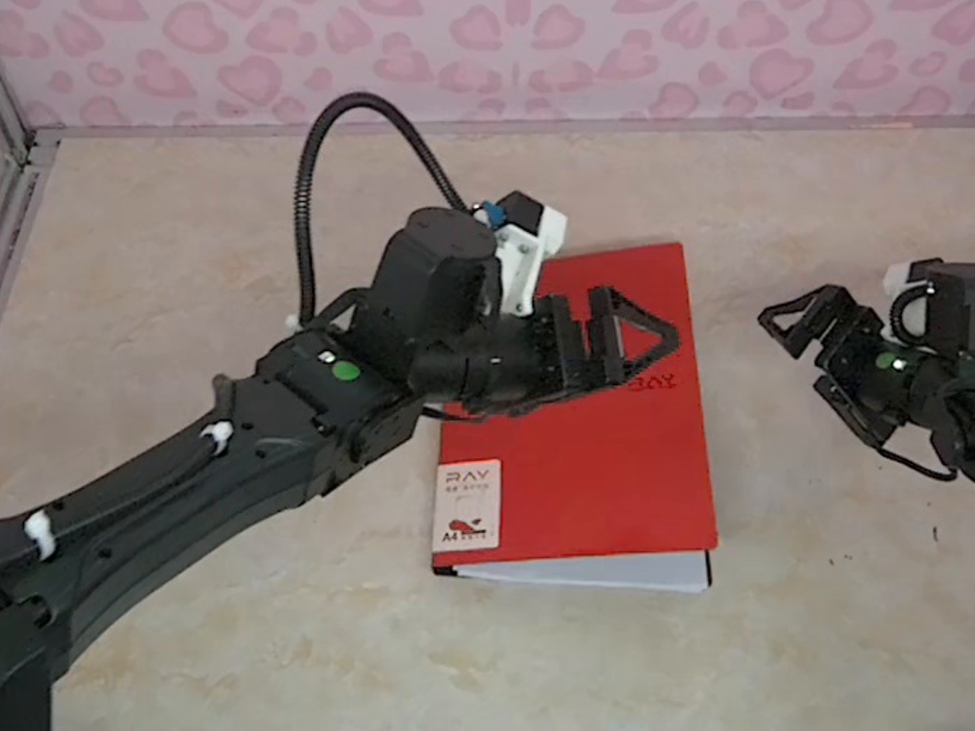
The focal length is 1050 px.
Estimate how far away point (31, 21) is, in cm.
115.3
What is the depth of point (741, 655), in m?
0.856
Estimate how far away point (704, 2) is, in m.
1.138
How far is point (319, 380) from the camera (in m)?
0.591
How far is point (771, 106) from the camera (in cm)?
125.6
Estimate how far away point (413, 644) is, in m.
0.863
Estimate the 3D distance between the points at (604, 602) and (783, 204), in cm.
50.9
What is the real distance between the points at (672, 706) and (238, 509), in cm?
47.1
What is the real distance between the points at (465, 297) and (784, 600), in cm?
46.5
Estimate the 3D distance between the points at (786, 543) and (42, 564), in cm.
66.9
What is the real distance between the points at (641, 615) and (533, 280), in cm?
34.7
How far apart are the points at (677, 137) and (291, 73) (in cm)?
45.5
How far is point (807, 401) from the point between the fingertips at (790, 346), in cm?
9.8
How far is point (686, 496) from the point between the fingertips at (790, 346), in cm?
16.5
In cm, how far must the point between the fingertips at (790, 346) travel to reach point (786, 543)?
17.1
